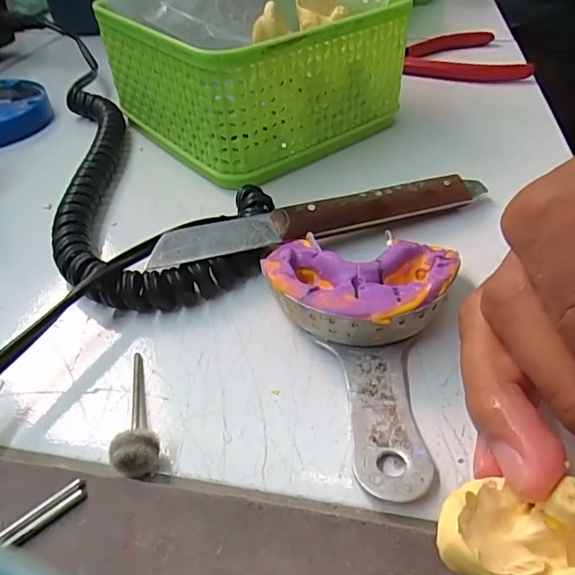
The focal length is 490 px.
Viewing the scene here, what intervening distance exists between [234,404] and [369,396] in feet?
0.138

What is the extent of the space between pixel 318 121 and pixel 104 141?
111mm

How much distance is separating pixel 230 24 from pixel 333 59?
6.8 centimetres

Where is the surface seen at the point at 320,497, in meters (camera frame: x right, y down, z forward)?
(0.009, 0.056, 0.131)

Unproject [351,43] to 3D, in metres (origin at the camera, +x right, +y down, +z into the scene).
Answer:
(0.031, -0.116, 0.234)

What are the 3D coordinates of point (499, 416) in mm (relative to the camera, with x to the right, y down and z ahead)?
(47, 28, 108)

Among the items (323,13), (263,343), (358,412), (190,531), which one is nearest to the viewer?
(190,531)

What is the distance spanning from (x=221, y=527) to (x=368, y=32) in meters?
0.222

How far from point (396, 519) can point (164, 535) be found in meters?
0.059

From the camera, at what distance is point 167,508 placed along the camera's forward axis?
0.124 metres

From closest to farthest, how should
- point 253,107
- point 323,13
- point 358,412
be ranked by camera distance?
point 358,412 → point 253,107 → point 323,13

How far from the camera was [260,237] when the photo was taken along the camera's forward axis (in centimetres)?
18.9

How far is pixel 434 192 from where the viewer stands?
0.210 metres

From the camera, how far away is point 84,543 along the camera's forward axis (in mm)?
120

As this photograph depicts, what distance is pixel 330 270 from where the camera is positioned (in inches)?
6.55

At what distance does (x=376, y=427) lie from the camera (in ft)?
0.466

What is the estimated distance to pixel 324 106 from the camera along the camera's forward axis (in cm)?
24.4

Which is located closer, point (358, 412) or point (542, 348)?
point (542, 348)

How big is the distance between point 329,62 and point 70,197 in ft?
0.438

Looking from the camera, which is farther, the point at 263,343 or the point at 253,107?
the point at 253,107

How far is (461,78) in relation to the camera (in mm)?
335

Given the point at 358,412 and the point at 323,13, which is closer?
the point at 358,412

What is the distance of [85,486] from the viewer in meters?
0.129
